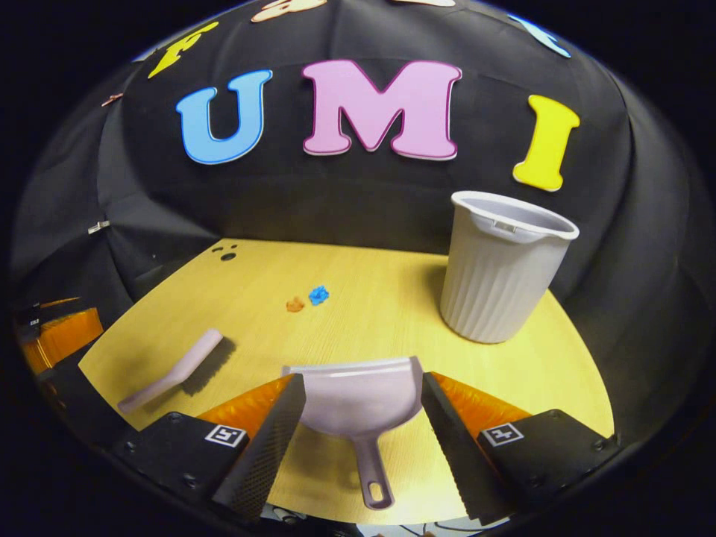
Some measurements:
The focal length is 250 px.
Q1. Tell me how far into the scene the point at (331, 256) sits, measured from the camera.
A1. Around 680mm.

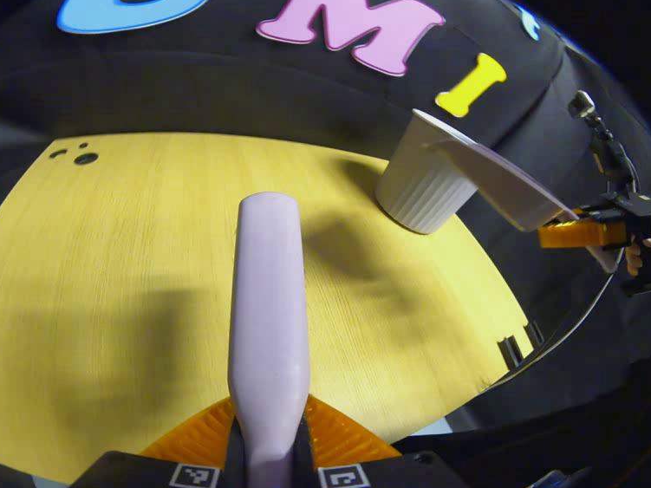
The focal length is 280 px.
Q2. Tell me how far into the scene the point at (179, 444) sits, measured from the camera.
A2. Around 68mm.

